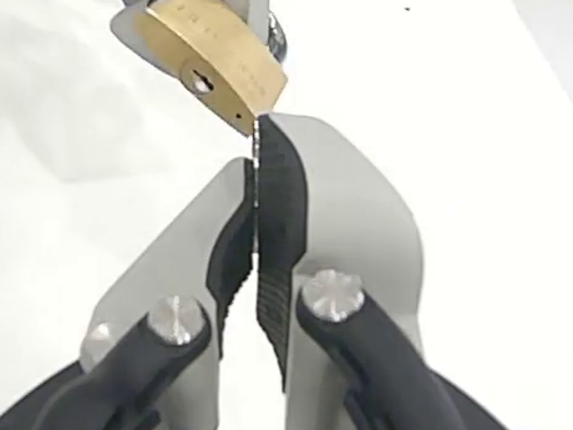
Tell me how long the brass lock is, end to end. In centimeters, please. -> 4.9
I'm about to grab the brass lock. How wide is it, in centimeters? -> 2.6
